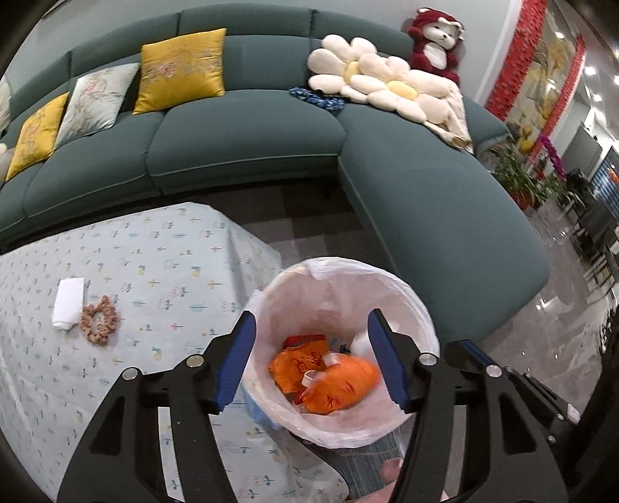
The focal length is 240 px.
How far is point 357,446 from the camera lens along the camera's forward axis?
7.56 inches

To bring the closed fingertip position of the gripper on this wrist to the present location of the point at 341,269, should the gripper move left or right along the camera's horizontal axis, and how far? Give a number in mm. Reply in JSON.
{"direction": "right", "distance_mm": 43}

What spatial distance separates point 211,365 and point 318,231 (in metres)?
0.923

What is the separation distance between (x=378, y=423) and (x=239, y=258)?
0.331 m

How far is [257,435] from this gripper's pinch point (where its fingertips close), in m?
0.201

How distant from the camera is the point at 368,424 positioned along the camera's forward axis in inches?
8.76

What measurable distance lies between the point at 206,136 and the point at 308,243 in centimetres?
55.9

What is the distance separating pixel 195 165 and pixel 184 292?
0.528 metres

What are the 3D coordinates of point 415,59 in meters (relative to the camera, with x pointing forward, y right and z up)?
(1.036, 0.668, 1.224)

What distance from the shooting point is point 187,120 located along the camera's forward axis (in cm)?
67.7

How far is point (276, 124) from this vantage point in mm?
723

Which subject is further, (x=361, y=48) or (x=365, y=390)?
(x=361, y=48)

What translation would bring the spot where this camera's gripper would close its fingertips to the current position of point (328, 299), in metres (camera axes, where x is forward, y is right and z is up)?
(0.259, 0.030, -0.045)

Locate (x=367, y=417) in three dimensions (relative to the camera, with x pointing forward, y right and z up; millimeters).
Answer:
(255, 76, -223)

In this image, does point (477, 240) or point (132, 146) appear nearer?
point (477, 240)

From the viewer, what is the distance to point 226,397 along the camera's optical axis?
0.232 ft

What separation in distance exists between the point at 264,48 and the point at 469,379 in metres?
1.354

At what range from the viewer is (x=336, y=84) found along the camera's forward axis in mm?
966

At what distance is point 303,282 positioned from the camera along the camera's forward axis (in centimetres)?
33.9

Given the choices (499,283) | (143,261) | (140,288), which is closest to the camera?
(140,288)

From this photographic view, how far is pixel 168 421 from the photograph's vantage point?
0.193m

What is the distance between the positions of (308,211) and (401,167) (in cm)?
49.2

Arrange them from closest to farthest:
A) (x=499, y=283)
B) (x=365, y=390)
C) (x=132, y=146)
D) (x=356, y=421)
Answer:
(x=356, y=421), (x=365, y=390), (x=499, y=283), (x=132, y=146)

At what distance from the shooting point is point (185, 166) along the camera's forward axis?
2.141 feet

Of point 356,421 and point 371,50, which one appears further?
point 371,50

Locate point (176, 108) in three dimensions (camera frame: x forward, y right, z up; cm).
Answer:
(74.1, -55.5, 58.7)

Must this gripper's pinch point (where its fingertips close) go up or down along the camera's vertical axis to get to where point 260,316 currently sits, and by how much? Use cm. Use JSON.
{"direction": "down", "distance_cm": 4.5}
